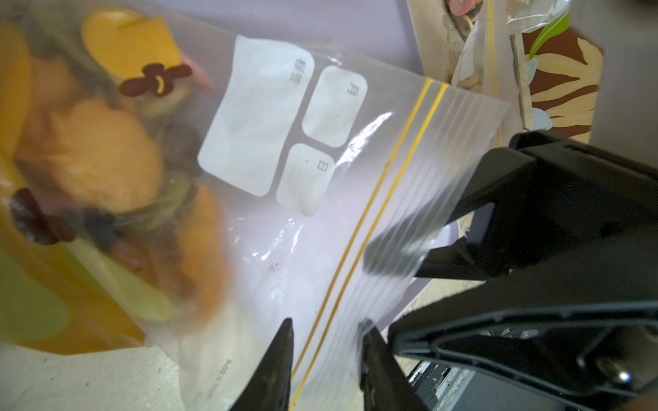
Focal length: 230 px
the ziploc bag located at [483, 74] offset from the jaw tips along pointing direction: 22.2 centimeters
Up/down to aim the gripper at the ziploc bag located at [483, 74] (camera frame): up
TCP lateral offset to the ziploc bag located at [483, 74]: right 17.1 centimeters
